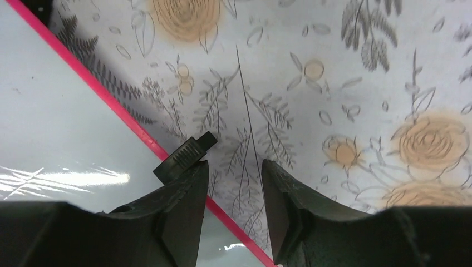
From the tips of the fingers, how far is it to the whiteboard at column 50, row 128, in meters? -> 0.140
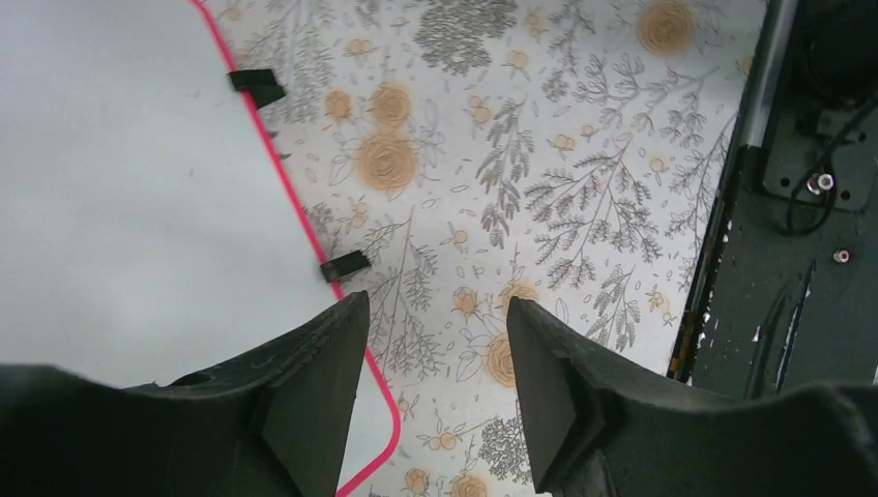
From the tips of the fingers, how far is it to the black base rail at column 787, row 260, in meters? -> 0.293
